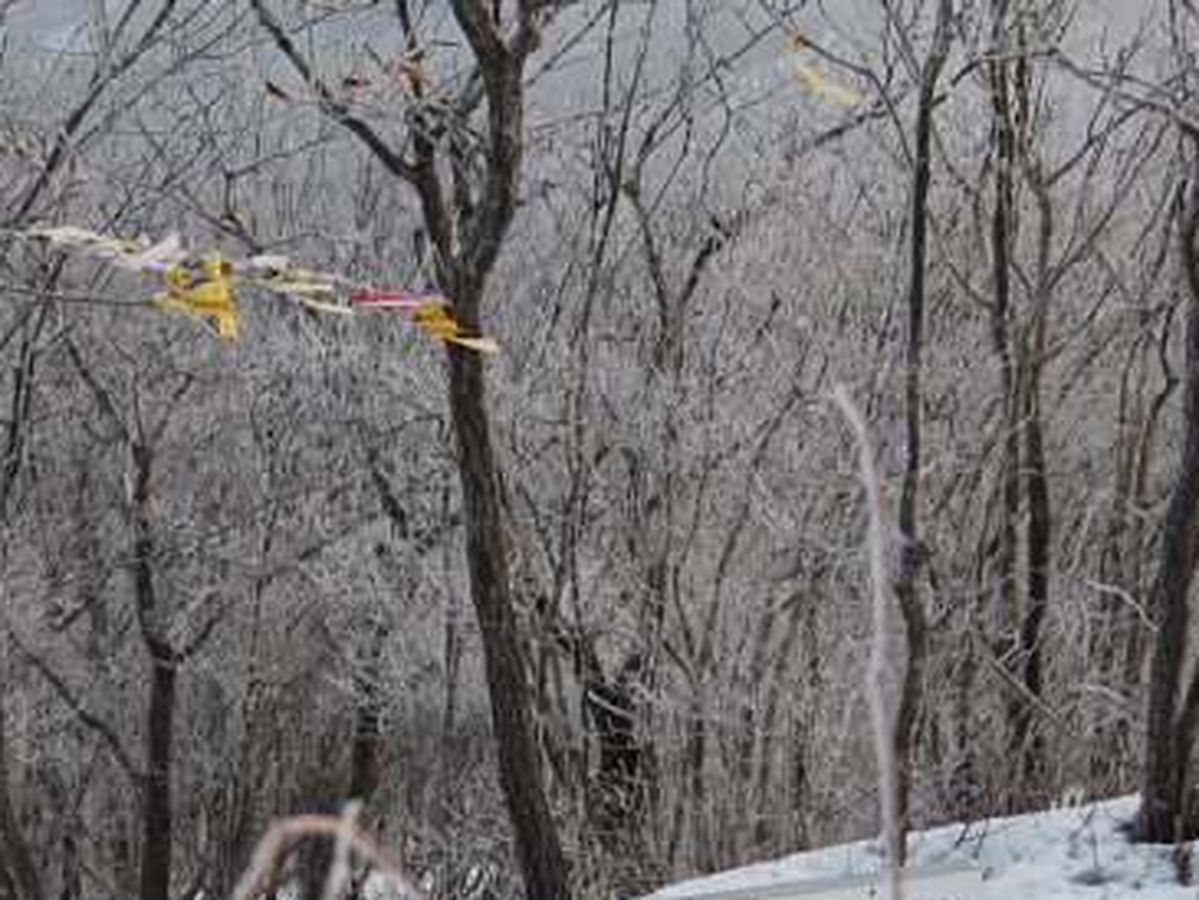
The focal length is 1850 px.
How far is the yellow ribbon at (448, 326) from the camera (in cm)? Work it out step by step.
Opposite edges: (422, 299), (489, 354)
Real size ≈ 28.1 cm
Apparent size = √((489 - 422)² + (354 - 299)²) = 87 px
Depth = focal length × real size / apparent size = 1850 × 28.1 / 87 = 597.5 cm
